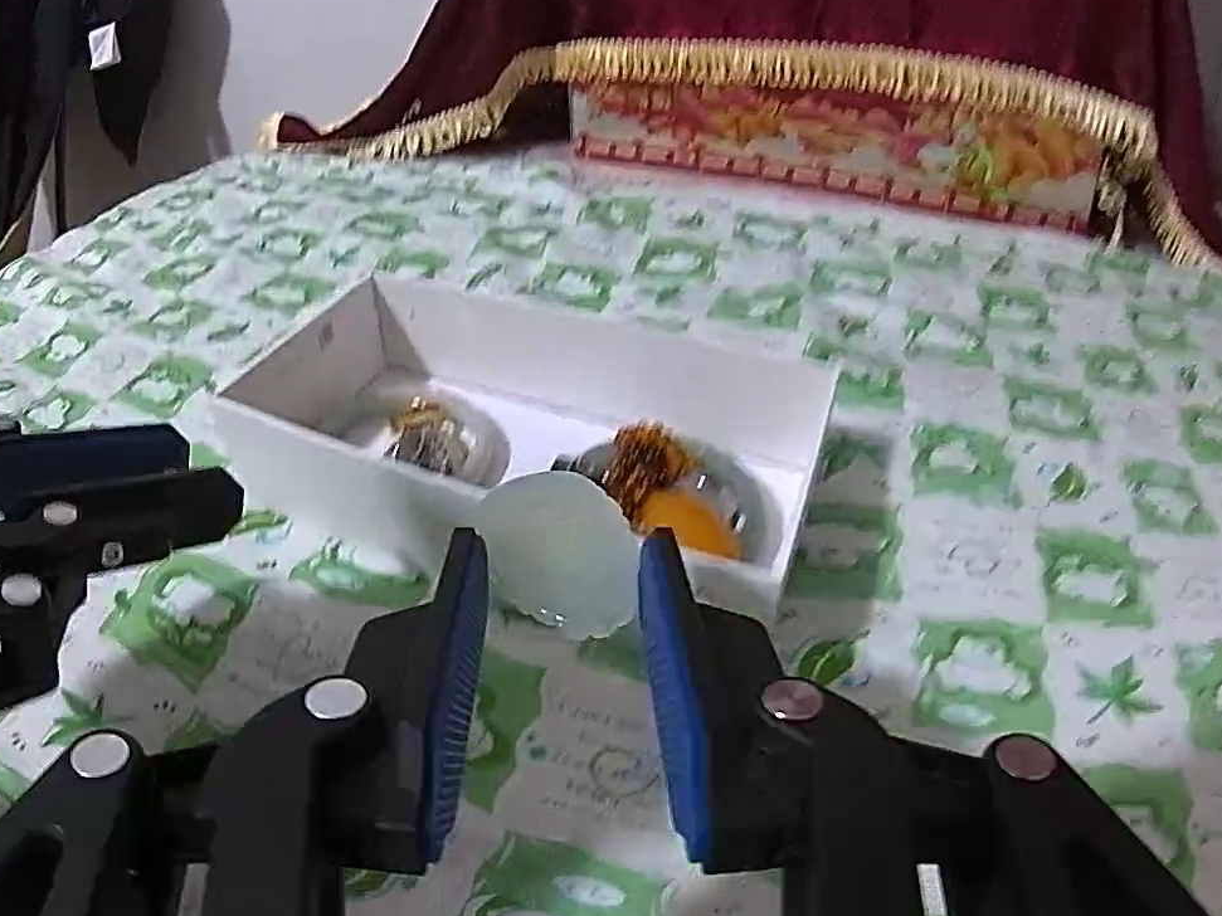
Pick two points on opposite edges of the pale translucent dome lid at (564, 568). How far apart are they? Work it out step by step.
Physical size ≈ 3.2 cm
Edge pixels: (537, 474), (585, 639)
Apparent size = √((585 − 537)² + (639 − 474)²) = 172 px
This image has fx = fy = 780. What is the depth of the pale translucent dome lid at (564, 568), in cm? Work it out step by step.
Distance = focal length × physical size ÷ apparent size = 780 × 3.2 ÷ 172 = 14.5 cm
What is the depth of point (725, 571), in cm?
17.6
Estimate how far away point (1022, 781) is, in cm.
6.1
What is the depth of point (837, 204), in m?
0.490
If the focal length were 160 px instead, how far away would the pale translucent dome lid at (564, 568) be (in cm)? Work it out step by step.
Distance = focal length × physical size ÷ apparent size = 160 × 3.2 ÷ 172 = 3.0 cm
